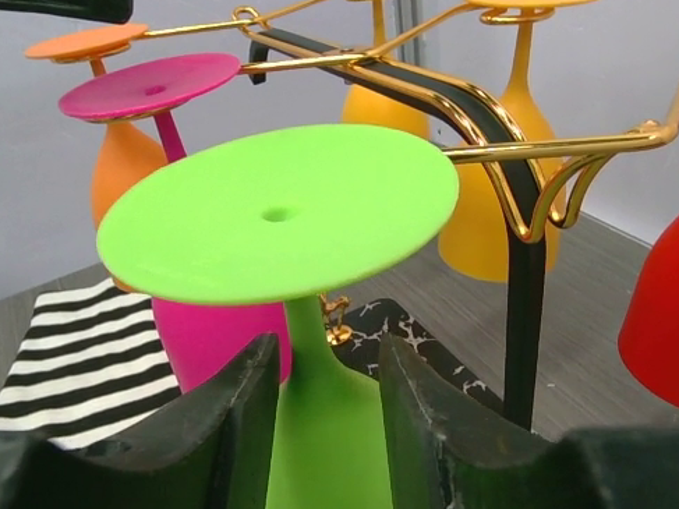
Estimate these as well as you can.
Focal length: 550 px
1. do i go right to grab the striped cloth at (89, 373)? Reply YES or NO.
NO
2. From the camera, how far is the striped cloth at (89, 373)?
52.0cm
